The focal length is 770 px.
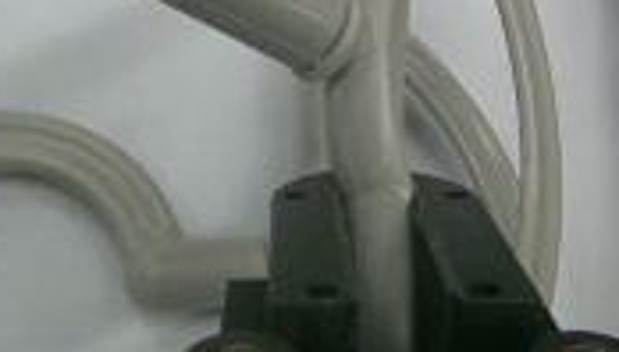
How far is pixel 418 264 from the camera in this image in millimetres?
93

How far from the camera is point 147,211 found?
0.491 ft

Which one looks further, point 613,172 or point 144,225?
point 613,172

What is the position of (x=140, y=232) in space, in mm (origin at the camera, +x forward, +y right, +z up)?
(149, -33, -11)

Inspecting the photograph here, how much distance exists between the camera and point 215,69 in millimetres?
170

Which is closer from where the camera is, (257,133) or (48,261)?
(48,261)

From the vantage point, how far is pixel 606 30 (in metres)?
0.205

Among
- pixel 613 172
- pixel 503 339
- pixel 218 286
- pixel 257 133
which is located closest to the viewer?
pixel 503 339

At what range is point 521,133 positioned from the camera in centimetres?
18.0

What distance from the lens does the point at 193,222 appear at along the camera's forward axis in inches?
6.16

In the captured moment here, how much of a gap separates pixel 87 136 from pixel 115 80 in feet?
0.053

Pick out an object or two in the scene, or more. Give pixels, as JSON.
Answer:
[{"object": "grey plastic hanger", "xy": [371, 140]}]

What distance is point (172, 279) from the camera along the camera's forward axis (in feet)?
0.478

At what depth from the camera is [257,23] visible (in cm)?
9.3

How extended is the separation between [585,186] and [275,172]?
7.7cm

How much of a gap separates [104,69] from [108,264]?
4.2cm

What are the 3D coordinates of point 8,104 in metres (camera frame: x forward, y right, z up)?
(0.154, -0.060, 0.014)

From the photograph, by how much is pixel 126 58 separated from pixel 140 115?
0.044ft
